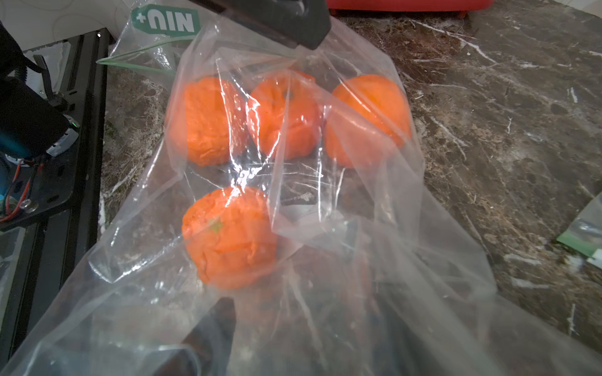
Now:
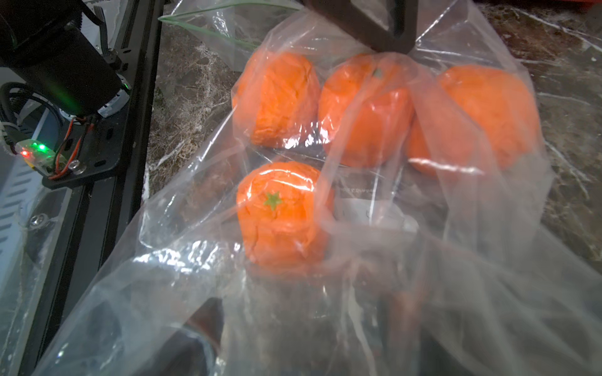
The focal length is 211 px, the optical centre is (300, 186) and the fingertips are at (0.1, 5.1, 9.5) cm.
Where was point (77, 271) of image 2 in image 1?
[37, 300]
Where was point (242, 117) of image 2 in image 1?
[175, 149]
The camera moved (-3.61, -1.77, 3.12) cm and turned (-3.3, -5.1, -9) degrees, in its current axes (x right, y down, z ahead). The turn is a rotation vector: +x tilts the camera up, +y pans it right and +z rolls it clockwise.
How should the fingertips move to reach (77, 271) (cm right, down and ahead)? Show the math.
In image 1: (37, 300)
Lens distortion: small
With the camera's turn undone = (37, 300) rotated by (3.3, 5.1, 9) degrees = (74, 239)
Parallax in y = 239 - 271 = -32 px
Pixels from centre = 239 - 186 = 53 px
Depth = (focal length * move down - pixels from centre * move ahead) / parallax = (211 * (-1.77) - 53 * 3.12) / (-32) = (-373.47 - 165.36) / (-32) = -538.83 / (-32) = 16.8 cm
Right of the camera: about -17.8 cm
Down from the camera: about 6.4 cm
From the fingertips = (right, down, depth) - fingertips = (-17.8, 6.4, 16.8) - (0.1, 5.1, 9.5) = (-17.9, 1.3, 7.3) cm
Would the fingertips close on that exact spot? no
